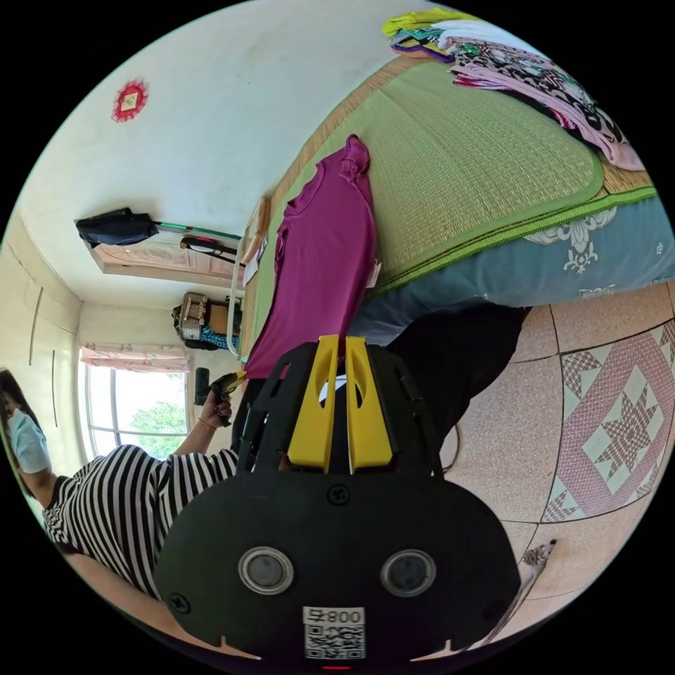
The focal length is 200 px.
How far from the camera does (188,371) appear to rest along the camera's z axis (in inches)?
92.65

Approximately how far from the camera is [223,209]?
101.5cm

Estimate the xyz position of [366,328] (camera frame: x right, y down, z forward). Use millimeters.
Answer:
(56, -34, 402)

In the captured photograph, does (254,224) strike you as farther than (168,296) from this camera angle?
No

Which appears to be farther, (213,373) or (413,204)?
(213,373)

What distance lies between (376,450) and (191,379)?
10.749ft

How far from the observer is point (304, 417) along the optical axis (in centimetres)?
7.2

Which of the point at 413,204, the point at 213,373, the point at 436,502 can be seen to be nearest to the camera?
the point at 436,502

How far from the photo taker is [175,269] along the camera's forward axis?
160.8 centimetres

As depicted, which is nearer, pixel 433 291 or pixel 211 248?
pixel 433 291

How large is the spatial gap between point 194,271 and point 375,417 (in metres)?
2.46

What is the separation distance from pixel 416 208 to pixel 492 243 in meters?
0.14

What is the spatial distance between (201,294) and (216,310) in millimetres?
282

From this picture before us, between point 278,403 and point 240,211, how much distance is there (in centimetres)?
152.1

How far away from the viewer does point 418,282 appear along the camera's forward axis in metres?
0.25

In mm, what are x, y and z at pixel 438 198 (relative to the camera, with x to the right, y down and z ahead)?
(138, -204, 208)

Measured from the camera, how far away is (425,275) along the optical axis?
9.22 inches

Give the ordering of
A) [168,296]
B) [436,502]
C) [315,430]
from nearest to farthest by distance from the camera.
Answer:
[436,502] < [315,430] < [168,296]

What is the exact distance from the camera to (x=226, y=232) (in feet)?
4.06

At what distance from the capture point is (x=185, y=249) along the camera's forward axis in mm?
1292

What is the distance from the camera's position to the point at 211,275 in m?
1.90

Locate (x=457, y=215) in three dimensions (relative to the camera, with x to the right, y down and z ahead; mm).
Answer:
(147, -162, 188)

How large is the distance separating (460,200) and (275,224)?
2.915 feet
